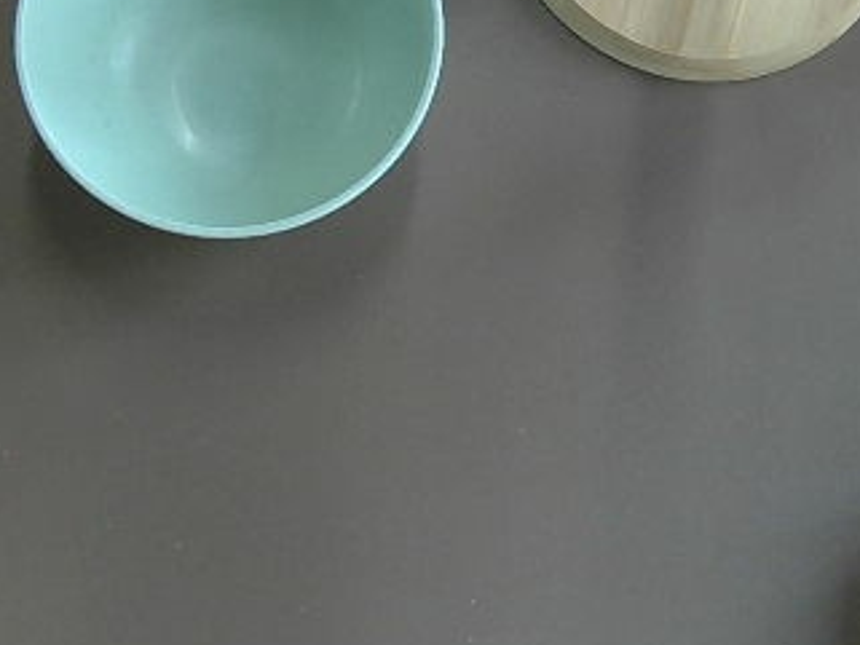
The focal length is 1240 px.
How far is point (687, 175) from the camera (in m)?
0.45
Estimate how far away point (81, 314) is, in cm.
42.7
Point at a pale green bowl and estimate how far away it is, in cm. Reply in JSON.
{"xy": [231, 20], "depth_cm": 44.1}
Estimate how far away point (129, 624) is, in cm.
40.7
